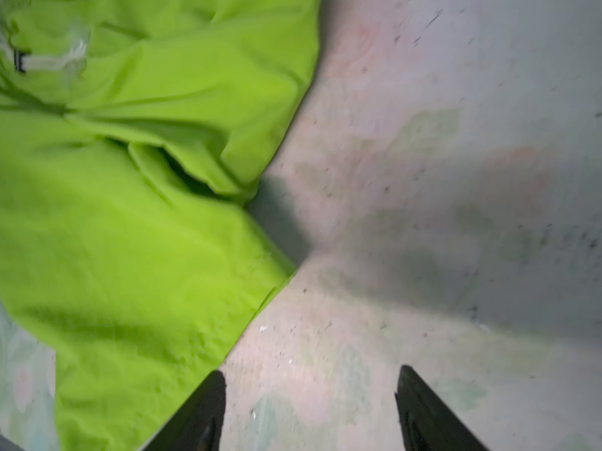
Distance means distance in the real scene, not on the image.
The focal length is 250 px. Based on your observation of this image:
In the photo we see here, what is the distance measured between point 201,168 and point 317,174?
8.2 cm

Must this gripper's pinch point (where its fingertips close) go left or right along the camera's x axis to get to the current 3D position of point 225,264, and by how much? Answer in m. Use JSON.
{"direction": "left", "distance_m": 0.054}

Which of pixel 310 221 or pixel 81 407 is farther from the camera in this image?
pixel 81 407

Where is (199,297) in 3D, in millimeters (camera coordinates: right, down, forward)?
(-81, 55, 204)

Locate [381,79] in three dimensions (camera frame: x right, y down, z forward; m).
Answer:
(0.059, -0.099, 0.186)

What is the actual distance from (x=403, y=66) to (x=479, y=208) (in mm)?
106

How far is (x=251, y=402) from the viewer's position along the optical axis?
0.19 meters

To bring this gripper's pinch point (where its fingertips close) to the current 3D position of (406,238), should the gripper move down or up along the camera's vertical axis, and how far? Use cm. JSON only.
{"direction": "up", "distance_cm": 4.5}

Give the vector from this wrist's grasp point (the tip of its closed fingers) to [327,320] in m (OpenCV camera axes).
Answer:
(0.018, 0.011, 0.088)

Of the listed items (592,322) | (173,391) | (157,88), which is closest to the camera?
(592,322)

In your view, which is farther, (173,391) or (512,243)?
(173,391)

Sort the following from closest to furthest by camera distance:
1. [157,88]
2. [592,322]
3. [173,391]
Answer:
[592,322] → [173,391] → [157,88]

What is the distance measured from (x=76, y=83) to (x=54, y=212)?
0.12 m

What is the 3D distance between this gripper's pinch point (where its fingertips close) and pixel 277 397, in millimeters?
117

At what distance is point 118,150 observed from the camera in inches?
7.81

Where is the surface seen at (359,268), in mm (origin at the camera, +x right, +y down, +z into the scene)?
(42, 29, 177)

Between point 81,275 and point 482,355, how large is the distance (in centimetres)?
32.6

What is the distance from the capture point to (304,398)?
0.593 feet

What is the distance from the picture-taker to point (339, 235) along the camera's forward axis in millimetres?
184

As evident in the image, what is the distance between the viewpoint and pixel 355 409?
169 millimetres

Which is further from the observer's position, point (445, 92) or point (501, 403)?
point (445, 92)

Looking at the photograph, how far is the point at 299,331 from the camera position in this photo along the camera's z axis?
0.19 meters

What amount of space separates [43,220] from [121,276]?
4.05 inches

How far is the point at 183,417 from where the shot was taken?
6.9 centimetres

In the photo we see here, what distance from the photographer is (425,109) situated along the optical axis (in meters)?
0.17

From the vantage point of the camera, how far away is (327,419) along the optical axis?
174 mm

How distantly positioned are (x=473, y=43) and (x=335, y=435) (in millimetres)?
265
